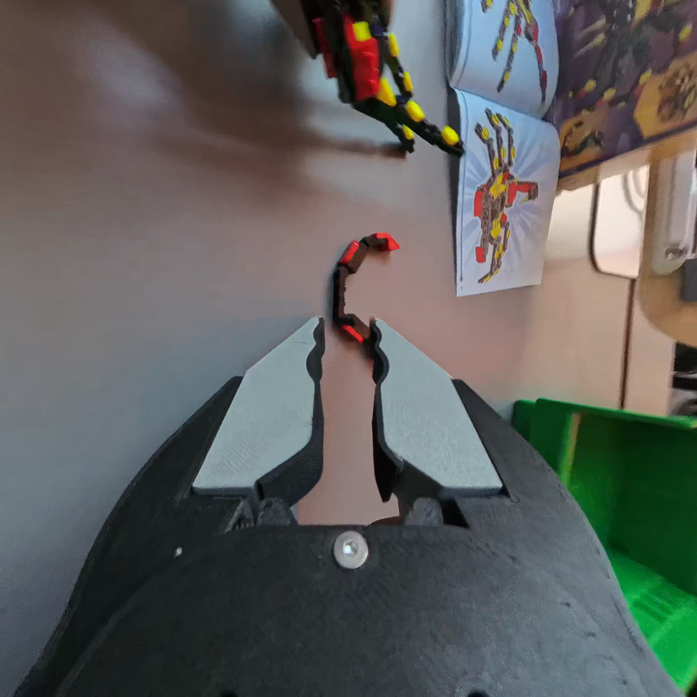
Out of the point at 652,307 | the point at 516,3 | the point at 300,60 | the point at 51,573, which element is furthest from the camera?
the point at 652,307

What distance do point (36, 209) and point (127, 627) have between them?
5.33 inches

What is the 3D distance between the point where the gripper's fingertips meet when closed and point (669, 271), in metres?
0.264

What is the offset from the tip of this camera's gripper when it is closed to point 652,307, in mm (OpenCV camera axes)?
(249, -19, 87)

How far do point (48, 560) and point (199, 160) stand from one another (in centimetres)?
17.5

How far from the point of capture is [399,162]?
17.5cm

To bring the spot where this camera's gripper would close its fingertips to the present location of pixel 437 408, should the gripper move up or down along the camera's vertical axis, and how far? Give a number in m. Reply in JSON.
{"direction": "down", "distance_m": 0.031}

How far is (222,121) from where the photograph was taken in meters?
0.129

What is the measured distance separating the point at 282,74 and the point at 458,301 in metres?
0.164

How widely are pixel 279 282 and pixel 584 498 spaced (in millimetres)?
418

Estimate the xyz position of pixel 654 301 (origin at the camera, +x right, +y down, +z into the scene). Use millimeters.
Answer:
(248, -38, 237)

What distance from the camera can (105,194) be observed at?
113mm

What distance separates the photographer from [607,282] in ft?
1.045

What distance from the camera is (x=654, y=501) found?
1.174 feet

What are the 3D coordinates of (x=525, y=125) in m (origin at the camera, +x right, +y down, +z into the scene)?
(0.126, -0.158, 0.208)

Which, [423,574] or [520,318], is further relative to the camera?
[520,318]

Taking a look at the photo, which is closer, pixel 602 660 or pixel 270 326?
pixel 602 660

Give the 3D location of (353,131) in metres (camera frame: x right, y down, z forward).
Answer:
(0.003, -0.118, 0.160)

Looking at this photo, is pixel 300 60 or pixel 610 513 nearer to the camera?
pixel 300 60

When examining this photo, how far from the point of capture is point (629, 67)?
0.183 m

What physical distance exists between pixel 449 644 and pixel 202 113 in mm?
182

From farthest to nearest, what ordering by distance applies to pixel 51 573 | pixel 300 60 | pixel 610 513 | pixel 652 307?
pixel 610 513
pixel 652 307
pixel 300 60
pixel 51 573

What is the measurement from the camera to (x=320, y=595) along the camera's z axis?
4.5cm

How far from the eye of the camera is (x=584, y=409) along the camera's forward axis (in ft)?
0.655

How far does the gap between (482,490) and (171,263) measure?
0.140 metres

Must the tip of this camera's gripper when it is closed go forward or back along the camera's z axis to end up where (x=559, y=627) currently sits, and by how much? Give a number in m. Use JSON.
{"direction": "back", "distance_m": 0.111}

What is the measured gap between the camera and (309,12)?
0.332ft
